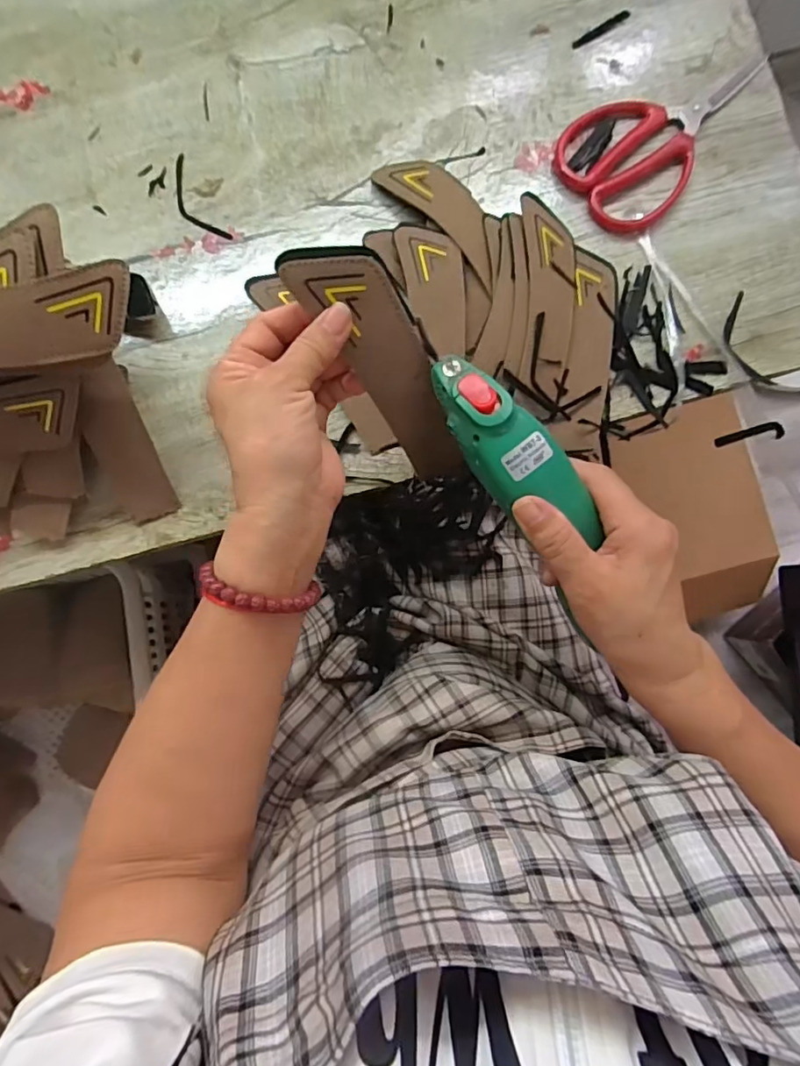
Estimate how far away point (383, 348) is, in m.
0.303
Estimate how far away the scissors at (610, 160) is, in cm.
42.8
